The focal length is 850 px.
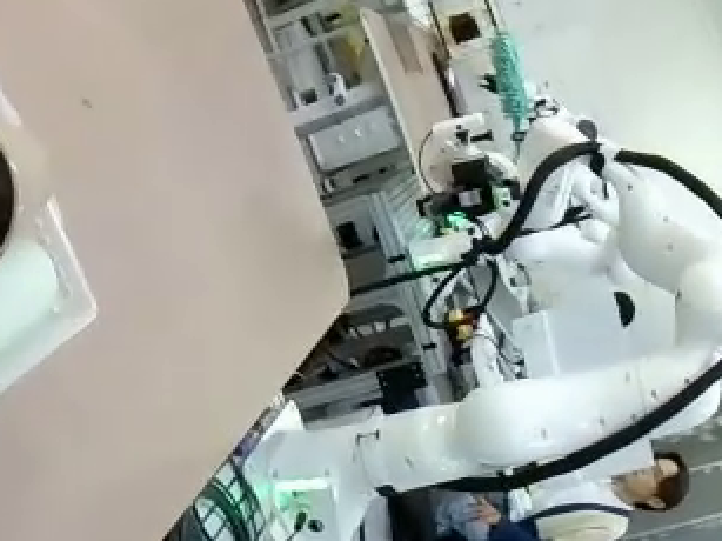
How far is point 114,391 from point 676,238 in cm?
81.3

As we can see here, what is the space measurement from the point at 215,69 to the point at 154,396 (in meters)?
0.498

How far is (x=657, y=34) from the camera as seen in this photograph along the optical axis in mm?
4559

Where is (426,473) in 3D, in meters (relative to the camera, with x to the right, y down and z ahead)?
(0.095, 0.279, 1.156)

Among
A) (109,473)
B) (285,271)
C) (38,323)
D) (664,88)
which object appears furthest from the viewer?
(664,88)

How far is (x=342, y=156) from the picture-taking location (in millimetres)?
3127

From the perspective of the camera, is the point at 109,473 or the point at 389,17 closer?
the point at 109,473

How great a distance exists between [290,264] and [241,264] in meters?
0.150

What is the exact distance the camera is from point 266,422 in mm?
1224

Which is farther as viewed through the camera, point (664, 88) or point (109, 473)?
point (664, 88)

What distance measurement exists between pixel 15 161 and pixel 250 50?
863 millimetres

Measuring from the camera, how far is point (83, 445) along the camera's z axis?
0.574 metres

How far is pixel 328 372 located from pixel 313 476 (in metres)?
1.799

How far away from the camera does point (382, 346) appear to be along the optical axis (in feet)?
9.706

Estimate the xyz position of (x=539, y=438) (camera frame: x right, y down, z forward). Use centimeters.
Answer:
(23.7, 21.4, 108.4)

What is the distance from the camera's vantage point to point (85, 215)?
26.26 inches

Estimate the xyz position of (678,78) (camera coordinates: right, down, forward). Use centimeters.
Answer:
(182.1, -112.0, 459.1)

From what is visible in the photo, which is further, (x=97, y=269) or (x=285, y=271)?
(x=285, y=271)

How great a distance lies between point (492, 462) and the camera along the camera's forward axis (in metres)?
1.119

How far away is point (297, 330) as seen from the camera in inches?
40.44

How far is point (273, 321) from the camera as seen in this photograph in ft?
3.166

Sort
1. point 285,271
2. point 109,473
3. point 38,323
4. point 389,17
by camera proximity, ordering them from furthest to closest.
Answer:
point 389,17 > point 285,271 > point 109,473 > point 38,323

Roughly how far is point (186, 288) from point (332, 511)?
1.682 feet
